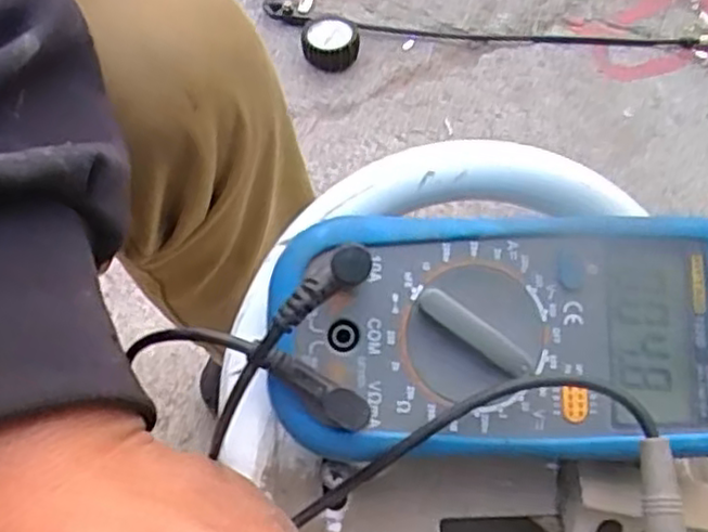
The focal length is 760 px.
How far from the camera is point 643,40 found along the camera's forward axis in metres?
1.00

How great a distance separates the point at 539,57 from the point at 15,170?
0.87 metres

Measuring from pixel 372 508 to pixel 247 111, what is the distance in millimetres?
200

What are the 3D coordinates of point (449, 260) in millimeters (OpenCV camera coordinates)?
(27, -2, 213)

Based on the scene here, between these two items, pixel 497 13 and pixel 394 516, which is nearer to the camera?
pixel 394 516

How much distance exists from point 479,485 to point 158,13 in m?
0.23

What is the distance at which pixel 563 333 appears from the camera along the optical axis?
216mm

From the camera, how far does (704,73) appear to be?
975 mm

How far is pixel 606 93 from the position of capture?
95.9 centimetres

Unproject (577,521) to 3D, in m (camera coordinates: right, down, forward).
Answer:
(0.064, 0.073, 0.218)

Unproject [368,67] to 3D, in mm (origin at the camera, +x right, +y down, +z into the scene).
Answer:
(18, -256, 963)

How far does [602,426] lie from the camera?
0.21 meters

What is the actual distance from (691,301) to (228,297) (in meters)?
0.29

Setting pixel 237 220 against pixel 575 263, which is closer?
pixel 575 263

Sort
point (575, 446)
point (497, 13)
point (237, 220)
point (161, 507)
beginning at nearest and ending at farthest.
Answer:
point (161, 507)
point (575, 446)
point (237, 220)
point (497, 13)

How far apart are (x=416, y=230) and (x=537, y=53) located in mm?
849

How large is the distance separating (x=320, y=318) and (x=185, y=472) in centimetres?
5.5

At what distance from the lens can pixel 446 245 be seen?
21.3 centimetres

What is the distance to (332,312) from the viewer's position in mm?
210

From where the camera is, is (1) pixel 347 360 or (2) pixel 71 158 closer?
(1) pixel 347 360

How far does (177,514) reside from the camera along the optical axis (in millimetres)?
191

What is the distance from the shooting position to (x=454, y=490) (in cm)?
23.3

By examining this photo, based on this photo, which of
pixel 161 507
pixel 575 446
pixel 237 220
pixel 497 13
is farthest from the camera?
pixel 497 13
